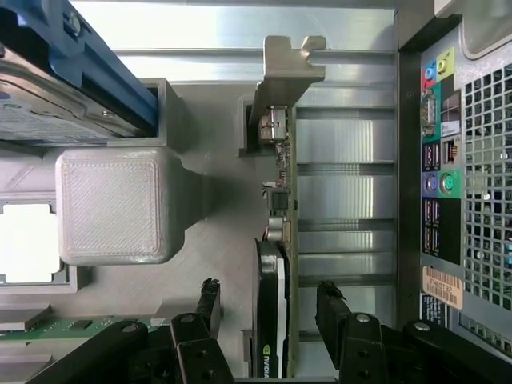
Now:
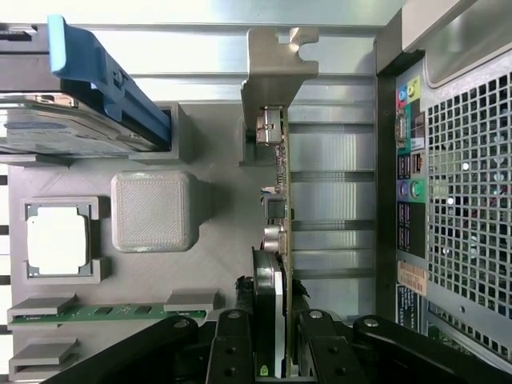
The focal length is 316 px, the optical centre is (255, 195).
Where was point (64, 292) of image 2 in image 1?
[36, 303]
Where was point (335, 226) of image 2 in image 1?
[348, 226]
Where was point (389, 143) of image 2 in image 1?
[412, 130]
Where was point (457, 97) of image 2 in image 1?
[508, 66]
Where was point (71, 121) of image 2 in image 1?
[9, 84]
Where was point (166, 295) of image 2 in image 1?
[156, 306]
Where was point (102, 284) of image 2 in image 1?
[80, 293]
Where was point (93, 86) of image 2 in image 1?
[21, 22]
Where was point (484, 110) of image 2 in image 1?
out of view
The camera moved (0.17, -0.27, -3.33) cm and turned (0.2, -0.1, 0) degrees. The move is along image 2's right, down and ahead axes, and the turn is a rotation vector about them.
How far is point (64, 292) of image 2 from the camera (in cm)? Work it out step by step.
Same point in image 1: (36, 303)
Lens distortion: small
Without the rotation = (36, 303) rotated by (-0.2, 0.1, 0) degrees = (37, 304)
Disparity in x = 37 - 64 = -27 px
Pixels from centre = 37 - 255 = -218 px
Depth = (focal length * move right - pixels from centre * move ahead) / disparity = (316 * 0.17 - (-218) * (-3.33)) / (-27) = (53.72 - 725.94) / (-27) = -672.22 / (-27) = 24.9 cm
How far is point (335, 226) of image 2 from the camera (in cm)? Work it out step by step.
Same point in image 1: (348, 226)
Lens distortion: small
Without the rotation = (348, 226) rotated by (-0.2, 0.1, 0) degrees = (349, 227)
Disparity in x = 349 - 335 = 14 px
Pixels from centre = 349 - 255 = 94 px
Depth = (focal length * move right - pixels from centre * move ahead) / disparity = (316 * 0.17 - 94 * (-3.33)) / 14 = (53.72 - (-313.02)) / 14 = 366.74 / 14 = 26.2 cm
